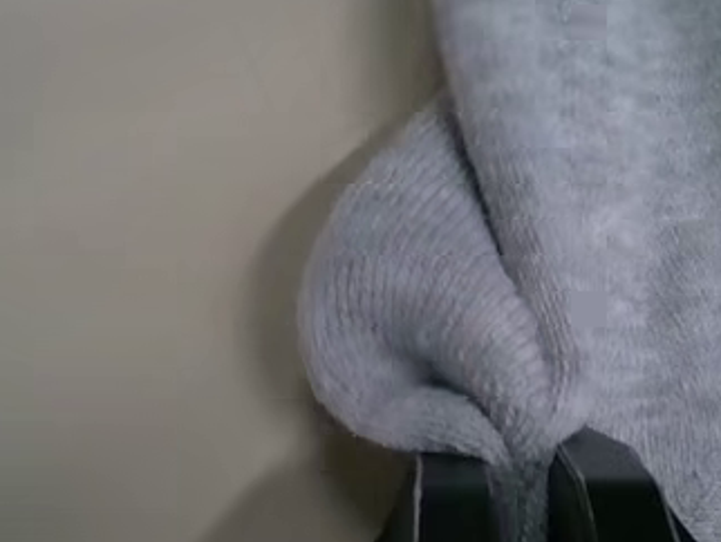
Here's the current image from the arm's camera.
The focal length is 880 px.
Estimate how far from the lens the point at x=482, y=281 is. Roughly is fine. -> Approximately 9 cm.
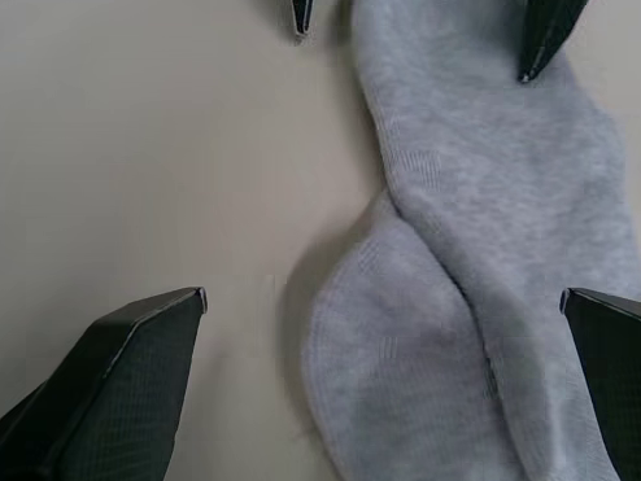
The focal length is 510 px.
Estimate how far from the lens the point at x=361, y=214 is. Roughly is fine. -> Approximately 14 cm.
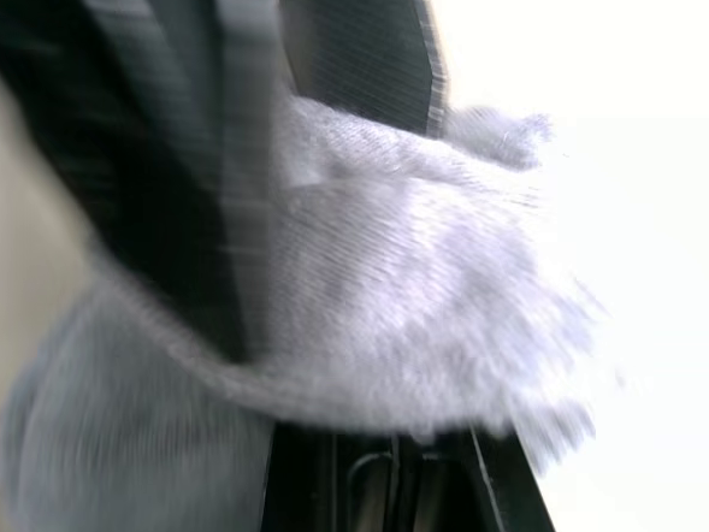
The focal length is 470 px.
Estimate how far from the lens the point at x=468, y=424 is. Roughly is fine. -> Approximately 7 cm.
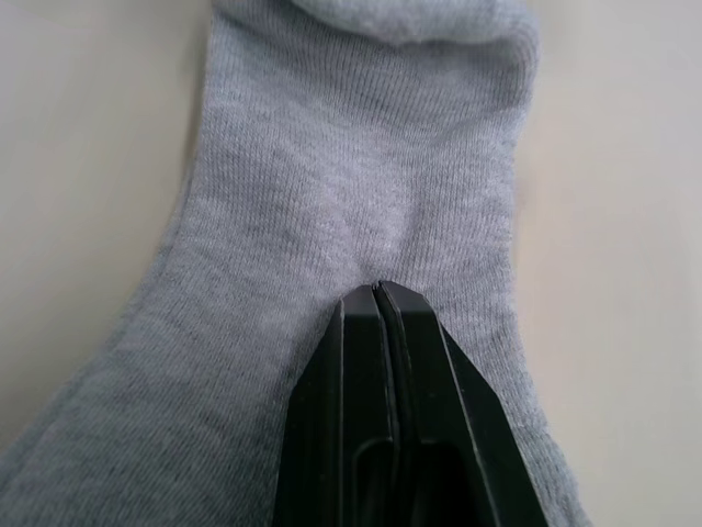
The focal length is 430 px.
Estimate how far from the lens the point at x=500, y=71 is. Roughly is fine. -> Approximately 10 cm.
